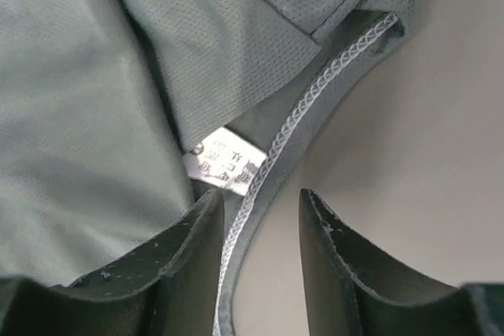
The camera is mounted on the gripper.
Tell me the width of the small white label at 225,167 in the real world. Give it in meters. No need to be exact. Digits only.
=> 0.02
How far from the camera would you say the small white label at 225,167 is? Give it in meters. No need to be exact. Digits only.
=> 0.15
